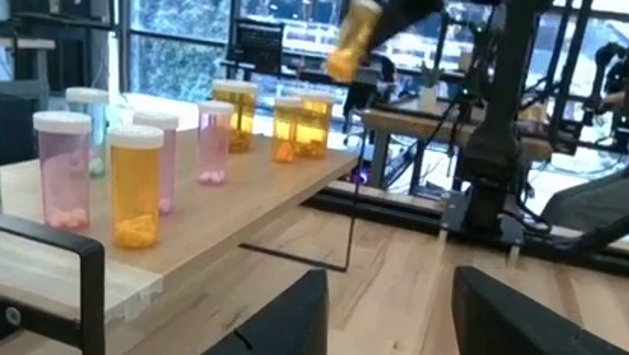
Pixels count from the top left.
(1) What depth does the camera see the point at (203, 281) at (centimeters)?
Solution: 53.3 cm
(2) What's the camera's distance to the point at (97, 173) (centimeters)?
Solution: 36.5 cm
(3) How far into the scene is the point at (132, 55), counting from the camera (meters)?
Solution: 4.817 m
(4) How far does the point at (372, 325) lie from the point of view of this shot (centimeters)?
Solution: 48.0 cm
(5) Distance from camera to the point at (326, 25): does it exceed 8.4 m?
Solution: no
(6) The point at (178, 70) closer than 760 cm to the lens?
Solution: yes
